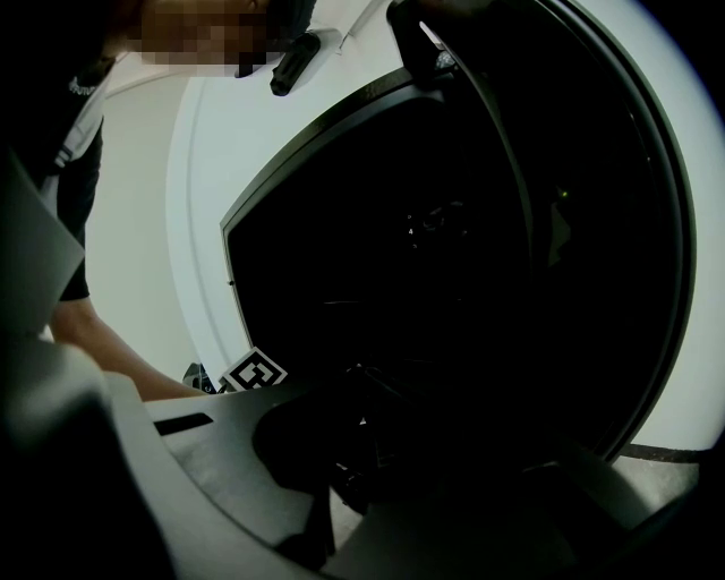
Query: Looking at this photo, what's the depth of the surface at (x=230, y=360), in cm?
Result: 51.7 cm
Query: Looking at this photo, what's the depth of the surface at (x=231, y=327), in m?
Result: 0.513 m
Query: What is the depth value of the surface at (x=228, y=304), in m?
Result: 0.501 m
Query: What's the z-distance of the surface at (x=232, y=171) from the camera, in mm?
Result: 416 mm
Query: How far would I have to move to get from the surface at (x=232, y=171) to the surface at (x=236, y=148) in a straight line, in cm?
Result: 8.5 cm
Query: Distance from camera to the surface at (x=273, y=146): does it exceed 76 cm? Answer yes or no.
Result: no
